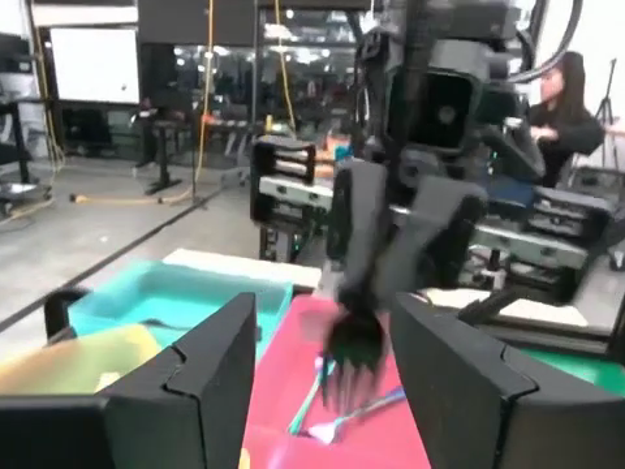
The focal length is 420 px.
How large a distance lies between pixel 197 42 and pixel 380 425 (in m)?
4.287

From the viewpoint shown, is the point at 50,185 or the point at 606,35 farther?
the point at 50,185

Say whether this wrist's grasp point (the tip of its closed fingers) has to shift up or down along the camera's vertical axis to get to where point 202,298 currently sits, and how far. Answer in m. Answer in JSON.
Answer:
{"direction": "down", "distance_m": 0.084}

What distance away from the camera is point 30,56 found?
3.464 meters

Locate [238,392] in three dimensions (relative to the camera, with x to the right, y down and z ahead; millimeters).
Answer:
(-15, 32, 83)

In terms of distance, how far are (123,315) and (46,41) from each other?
4.845 metres

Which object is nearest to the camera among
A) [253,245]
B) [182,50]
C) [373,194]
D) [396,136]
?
[373,194]

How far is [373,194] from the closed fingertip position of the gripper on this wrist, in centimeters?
10.7

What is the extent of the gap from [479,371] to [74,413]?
0.189 ft

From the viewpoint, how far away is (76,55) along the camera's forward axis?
408.3 centimetres

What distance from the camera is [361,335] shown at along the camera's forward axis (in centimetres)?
17.4

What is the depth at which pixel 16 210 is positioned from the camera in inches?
135.48

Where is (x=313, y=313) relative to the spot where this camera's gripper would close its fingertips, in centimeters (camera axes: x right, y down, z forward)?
(-0.3, 8.6, 46.1)

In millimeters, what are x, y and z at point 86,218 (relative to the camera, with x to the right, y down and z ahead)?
(-1952, -141, 3511)

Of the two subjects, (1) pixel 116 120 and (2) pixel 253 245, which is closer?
(2) pixel 253 245

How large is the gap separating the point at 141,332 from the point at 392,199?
36.7 cm

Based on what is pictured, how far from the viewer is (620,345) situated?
0.595 metres

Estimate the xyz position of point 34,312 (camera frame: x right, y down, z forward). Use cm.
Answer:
(-144.5, 40.3, 208.3)

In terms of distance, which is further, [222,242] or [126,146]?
[126,146]

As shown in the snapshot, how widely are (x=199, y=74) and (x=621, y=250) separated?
3905 mm

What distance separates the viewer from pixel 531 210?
21.5 centimetres

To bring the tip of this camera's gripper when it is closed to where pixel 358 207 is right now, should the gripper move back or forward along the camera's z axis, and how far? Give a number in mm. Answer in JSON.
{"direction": "forward", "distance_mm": 95}

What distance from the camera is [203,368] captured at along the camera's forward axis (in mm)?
66

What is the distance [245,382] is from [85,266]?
9.664 ft

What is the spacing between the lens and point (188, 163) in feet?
15.274

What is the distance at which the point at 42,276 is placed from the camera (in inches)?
96.52

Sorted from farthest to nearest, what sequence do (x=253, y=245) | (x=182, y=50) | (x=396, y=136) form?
(x=182, y=50)
(x=253, y=245)
(x=396, y=136)
